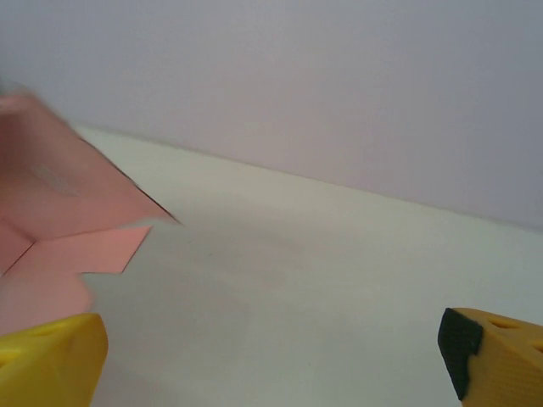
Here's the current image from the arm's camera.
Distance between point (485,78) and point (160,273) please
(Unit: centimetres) approx 50.1 centimetres
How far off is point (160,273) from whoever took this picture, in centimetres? Estimated at 43.2 centimetres.
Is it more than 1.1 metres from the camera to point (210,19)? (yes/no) no
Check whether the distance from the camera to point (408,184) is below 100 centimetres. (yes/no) yes
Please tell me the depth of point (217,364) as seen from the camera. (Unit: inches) Depth: 13.8 inches.
